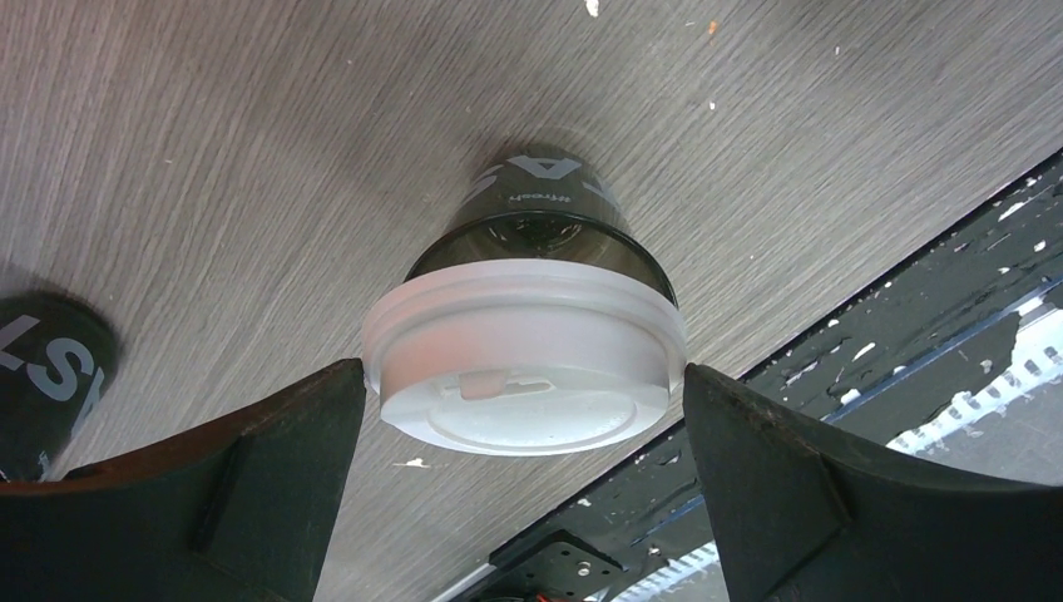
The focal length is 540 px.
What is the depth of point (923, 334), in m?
0.285
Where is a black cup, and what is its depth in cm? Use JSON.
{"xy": [57, 339], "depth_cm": 25.5}
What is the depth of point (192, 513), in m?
0.074
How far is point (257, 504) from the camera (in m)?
0.091
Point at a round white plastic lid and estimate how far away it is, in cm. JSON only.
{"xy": [525, 350], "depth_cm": 11.6}
